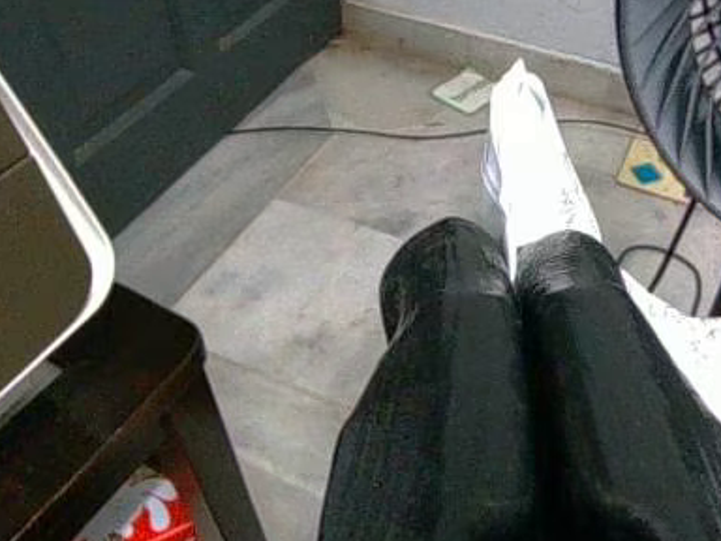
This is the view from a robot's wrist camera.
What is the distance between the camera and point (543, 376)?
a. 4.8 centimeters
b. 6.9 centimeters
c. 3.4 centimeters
b
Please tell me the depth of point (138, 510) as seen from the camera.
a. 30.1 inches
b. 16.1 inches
a
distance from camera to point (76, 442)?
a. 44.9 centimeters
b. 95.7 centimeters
a
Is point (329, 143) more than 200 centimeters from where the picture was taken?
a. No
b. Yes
a
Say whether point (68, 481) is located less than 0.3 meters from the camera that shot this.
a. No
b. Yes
a
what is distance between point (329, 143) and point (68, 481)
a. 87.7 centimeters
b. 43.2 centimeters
a
